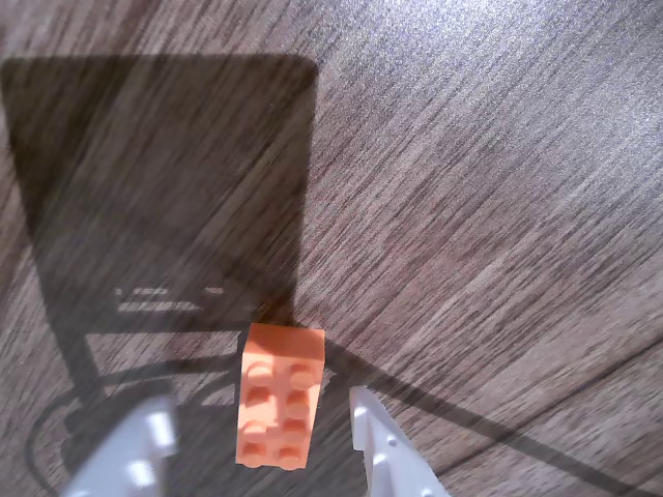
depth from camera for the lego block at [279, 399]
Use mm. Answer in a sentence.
The camera is separated from the lego block at [279, 399] by 84mm.

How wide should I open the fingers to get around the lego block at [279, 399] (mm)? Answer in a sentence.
In reality, the lego block at [279, 399] is 18mm wide.

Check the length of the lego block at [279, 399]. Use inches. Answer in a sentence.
A ruler laid along the lego block at [279, 399] would read about 1.4in.

